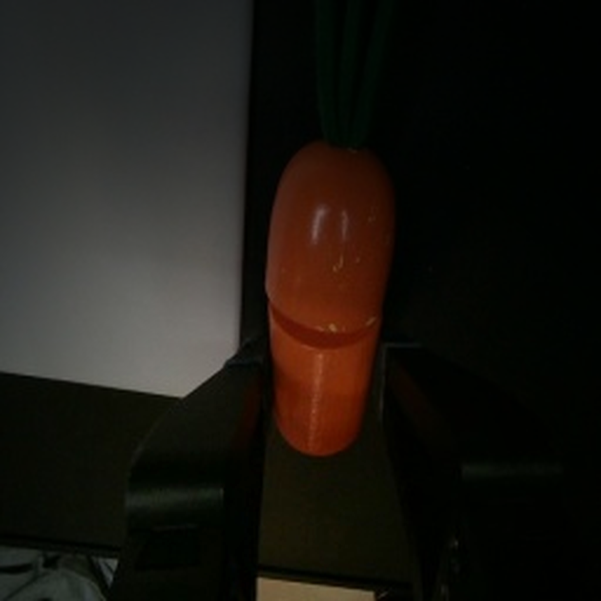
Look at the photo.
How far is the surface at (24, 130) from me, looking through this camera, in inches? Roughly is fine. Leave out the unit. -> 5
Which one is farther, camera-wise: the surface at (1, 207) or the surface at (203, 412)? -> surface at (1, 207)
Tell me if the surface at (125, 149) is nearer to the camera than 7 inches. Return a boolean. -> True
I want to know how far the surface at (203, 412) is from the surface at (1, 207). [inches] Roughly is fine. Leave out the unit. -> 4
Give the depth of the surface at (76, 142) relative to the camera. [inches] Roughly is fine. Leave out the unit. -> 5
